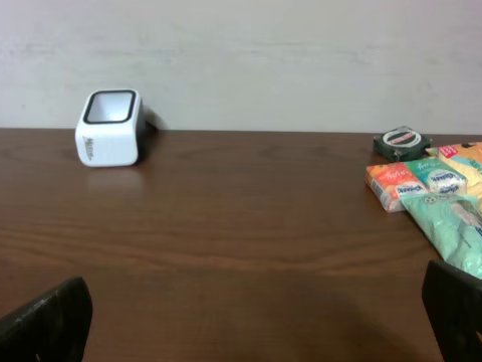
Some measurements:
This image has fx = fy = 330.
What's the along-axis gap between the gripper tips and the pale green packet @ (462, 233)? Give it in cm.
About 19.7 cm, forward only.
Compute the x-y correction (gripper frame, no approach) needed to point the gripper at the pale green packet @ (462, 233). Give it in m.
Go 0.210 m to the right and 0.109 m down.
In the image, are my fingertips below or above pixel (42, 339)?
The fingertips appear above pixel (42, 339) in the image.
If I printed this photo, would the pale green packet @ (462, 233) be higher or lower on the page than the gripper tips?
The pale green packet @ (462, 233) is higher in the photo.
